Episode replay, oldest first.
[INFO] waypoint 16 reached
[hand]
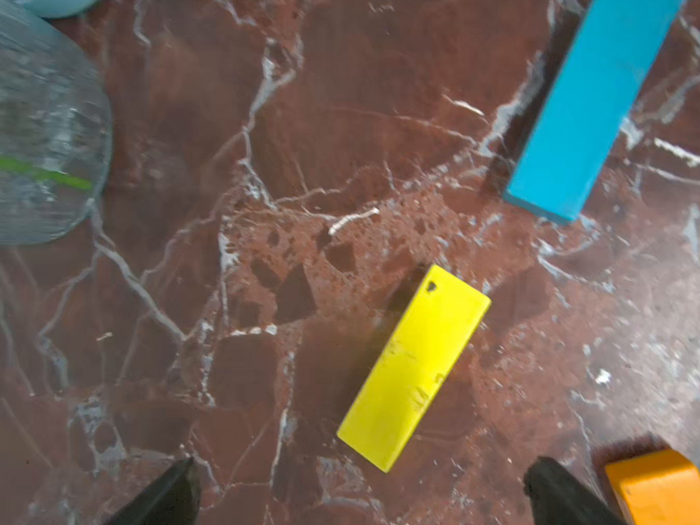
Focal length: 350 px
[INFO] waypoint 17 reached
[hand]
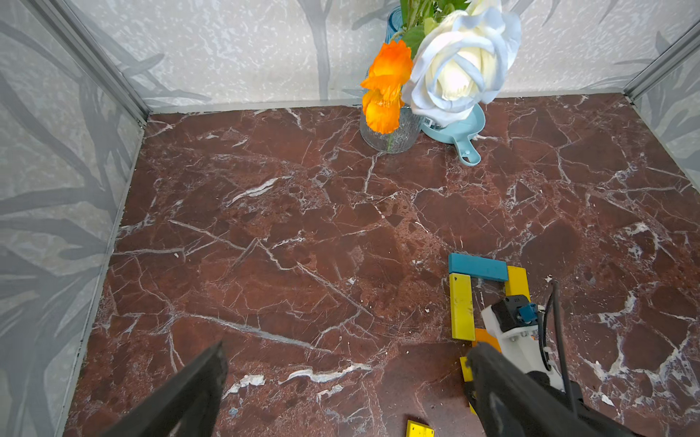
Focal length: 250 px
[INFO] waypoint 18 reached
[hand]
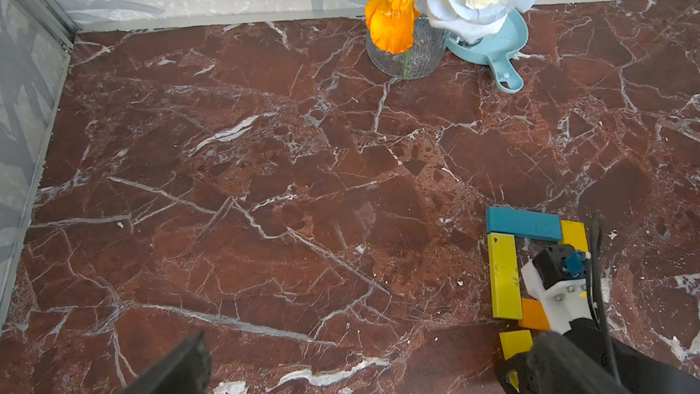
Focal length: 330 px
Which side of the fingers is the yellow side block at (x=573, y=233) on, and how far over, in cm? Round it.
Right 25 centimeters
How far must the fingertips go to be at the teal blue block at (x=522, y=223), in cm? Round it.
Roughly 36 centimeters
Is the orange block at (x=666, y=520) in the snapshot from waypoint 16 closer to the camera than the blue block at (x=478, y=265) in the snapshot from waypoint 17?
Yes
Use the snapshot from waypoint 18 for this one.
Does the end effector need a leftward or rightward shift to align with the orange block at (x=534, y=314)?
Right
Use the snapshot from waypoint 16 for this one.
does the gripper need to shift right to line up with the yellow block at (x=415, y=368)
Yes
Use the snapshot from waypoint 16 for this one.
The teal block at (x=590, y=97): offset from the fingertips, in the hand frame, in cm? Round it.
Right 9 centimeters, then up 9 centimeters, then forward 9 centimeters
